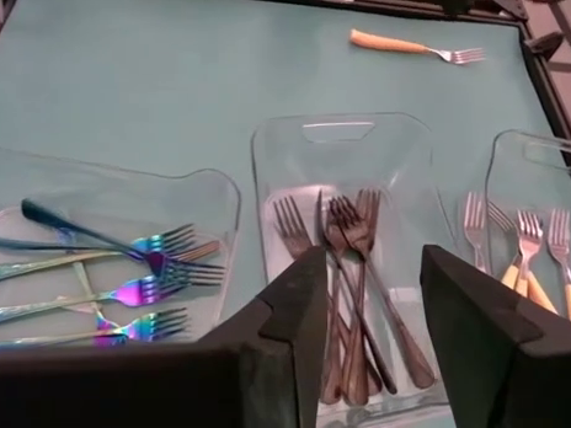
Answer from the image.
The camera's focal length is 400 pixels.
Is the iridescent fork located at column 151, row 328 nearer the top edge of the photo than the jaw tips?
no
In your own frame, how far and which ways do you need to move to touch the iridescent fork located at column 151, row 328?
0.171 m to the left, then 0.171 m down, then 0.197 m forward
